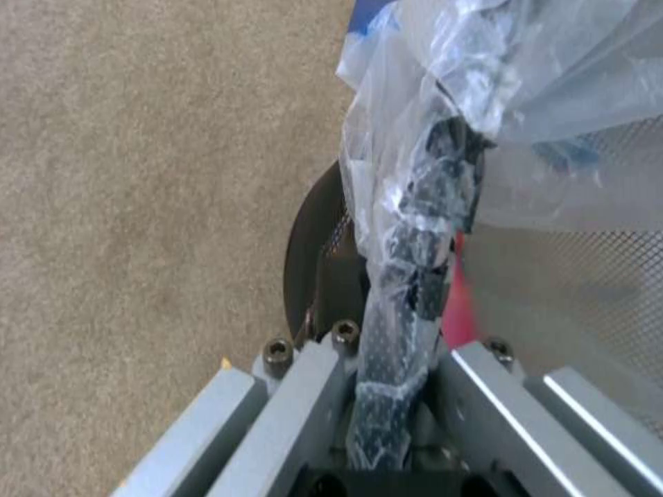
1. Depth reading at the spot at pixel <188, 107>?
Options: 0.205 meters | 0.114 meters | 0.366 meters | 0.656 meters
0.366 meters
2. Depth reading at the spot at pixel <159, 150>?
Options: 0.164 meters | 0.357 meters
0.357 meters
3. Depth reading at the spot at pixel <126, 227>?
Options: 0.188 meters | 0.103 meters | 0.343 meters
0.343 meters
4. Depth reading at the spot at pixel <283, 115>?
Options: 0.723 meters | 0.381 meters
0.381 meters
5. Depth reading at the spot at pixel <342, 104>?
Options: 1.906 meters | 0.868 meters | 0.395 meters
0.395 meters
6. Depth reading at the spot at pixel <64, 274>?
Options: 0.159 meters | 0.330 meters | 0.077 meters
0.330 meters
